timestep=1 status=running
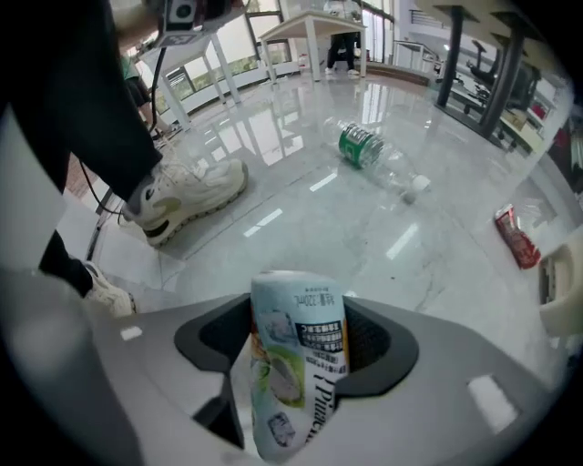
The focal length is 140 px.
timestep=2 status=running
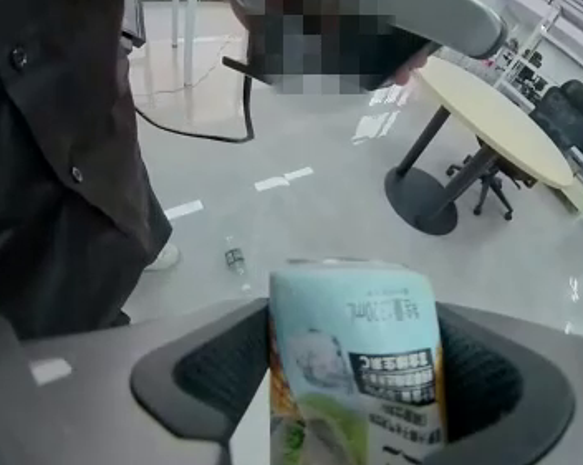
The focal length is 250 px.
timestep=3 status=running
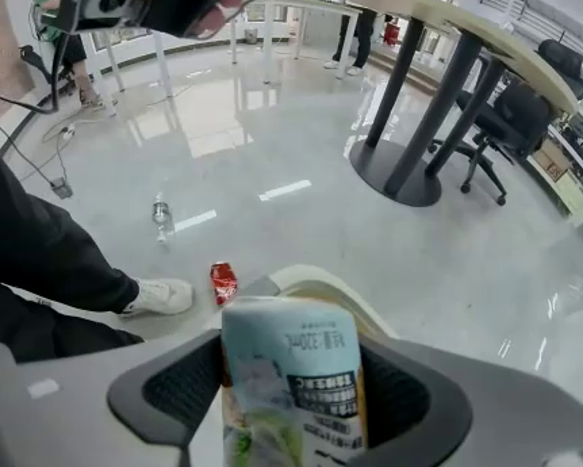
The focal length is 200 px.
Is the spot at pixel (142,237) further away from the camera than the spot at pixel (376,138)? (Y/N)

N

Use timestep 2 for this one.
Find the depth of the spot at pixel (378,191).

55.5 in

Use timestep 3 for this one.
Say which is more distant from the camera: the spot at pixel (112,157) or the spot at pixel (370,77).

The spot at pixel (370,77)

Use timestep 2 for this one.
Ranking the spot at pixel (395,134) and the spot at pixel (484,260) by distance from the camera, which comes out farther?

The spot at pixel (395,134)

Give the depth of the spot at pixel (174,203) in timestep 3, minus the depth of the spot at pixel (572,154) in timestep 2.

-37.1 in

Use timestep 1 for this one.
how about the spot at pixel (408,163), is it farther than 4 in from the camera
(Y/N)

Y

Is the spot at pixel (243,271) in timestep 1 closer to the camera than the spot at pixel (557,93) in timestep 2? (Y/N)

Y

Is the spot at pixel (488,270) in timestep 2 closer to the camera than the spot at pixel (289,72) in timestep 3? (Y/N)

Y

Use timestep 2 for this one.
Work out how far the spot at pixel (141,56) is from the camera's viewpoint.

64.5 in

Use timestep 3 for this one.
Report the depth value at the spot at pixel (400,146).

46.3 in

